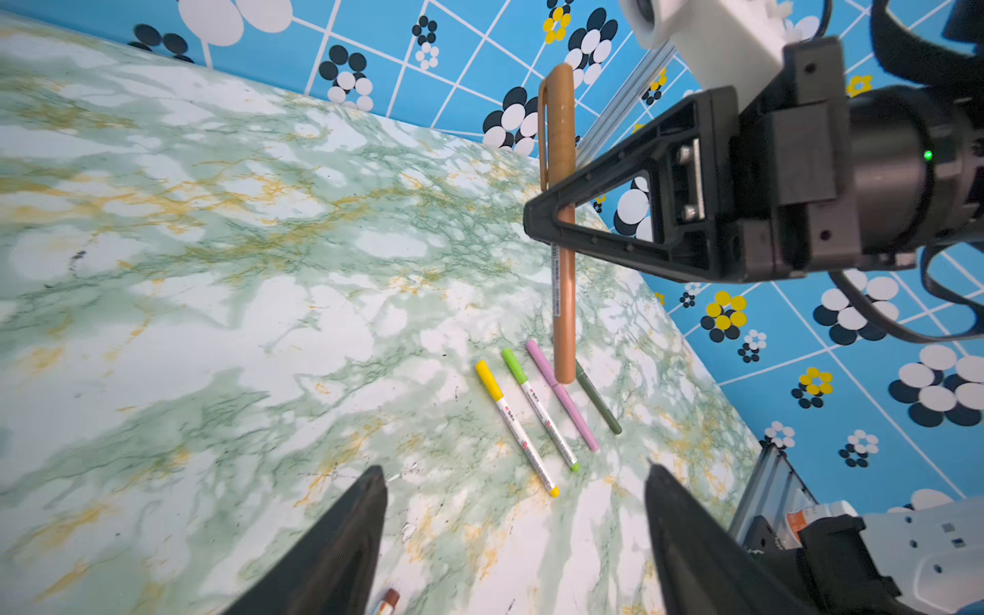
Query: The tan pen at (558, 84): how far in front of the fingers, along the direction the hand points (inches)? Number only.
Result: 4.5
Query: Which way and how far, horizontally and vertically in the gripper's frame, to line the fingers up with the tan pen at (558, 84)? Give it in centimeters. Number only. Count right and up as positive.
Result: 2.2, 9.3
